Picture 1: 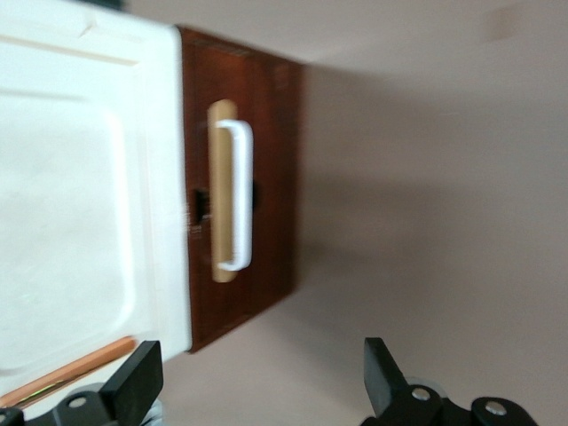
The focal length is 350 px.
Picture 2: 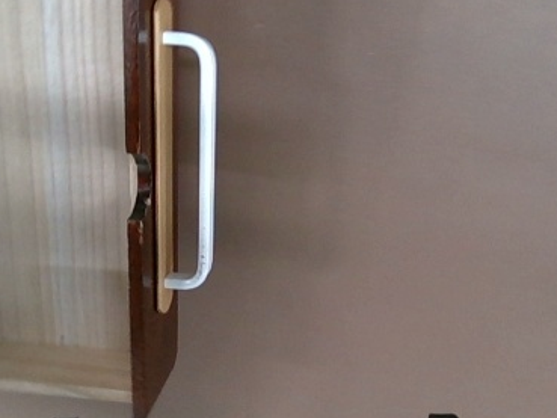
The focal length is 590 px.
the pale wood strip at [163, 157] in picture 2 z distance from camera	15.8 in
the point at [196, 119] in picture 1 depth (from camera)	13.5 in
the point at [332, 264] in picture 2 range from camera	21.4 in
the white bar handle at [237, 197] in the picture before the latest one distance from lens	14.5 in
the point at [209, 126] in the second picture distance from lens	15.5 in
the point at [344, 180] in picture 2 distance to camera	20.4 in
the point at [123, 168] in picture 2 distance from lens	16.6 in
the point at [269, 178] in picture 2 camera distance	20.8 in
